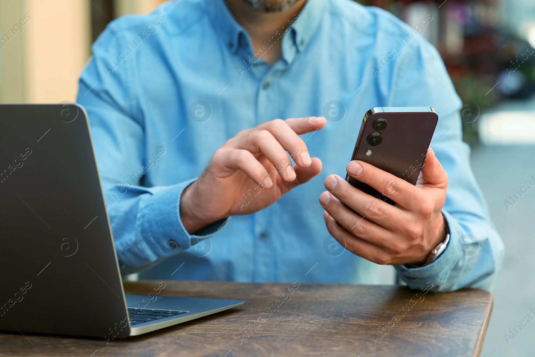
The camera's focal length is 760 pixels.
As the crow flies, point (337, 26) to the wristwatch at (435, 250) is 0.576 m.
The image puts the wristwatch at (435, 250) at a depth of 1.122 m.
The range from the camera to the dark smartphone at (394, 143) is 0.992 m.
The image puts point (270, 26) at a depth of 1.466 m.
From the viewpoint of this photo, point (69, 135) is 0.826 m away.
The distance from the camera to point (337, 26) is 1.512 m.
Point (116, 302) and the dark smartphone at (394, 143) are 0.406 m apart.
